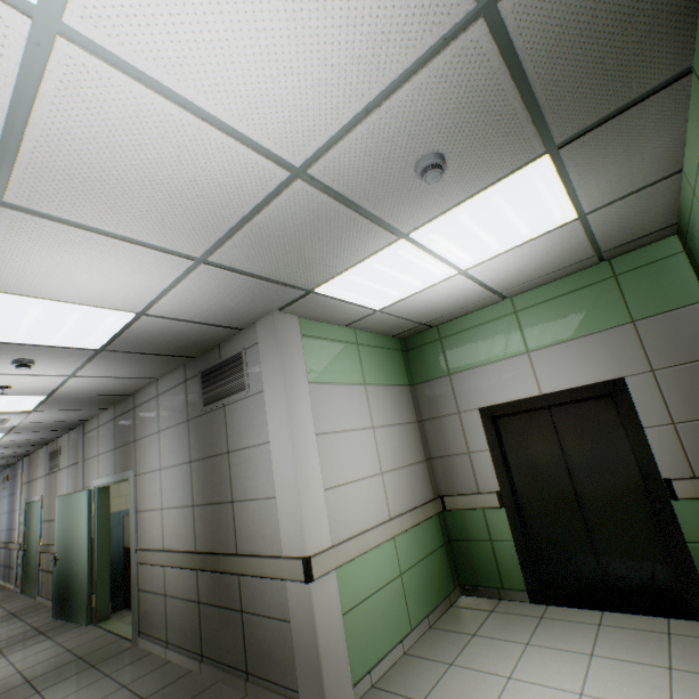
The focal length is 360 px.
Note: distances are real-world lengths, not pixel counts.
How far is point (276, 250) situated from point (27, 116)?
1334 millimetres

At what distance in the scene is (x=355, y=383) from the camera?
412 centimetres

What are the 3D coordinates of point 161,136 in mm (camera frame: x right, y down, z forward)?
(-786, -892, 1544)

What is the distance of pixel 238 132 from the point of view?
5.27 feet

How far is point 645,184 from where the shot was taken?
250 centimetres

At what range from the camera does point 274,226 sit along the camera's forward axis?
2251 mm

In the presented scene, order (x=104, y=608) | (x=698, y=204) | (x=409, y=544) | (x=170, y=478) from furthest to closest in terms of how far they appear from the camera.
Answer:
1. (x=104, y=608)
2. (x=170, y=478)
3. (x=409, y=544)
4. (x=698, y=204)

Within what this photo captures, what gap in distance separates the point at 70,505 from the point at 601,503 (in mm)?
8205

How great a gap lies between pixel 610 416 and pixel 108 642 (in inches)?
272

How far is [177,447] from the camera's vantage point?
4550 mm

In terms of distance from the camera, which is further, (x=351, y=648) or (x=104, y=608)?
(x=104, y=608)

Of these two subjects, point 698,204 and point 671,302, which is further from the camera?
point 671,302

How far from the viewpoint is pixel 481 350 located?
14.8 ft

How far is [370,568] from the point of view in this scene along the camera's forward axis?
343cm

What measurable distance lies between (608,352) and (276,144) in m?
3.69

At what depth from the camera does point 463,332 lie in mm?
4675

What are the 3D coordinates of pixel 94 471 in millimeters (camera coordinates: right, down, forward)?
(-4478, 2145, 6463)

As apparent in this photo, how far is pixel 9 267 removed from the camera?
220 cm

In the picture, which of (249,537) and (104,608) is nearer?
(249,537)

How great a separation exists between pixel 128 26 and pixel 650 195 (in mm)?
3271

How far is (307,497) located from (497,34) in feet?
10.3

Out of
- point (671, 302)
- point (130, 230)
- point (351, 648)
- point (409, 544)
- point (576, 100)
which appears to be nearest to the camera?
point (576, 100)

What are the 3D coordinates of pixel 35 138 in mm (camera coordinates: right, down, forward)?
(-1236, -832, 1463)
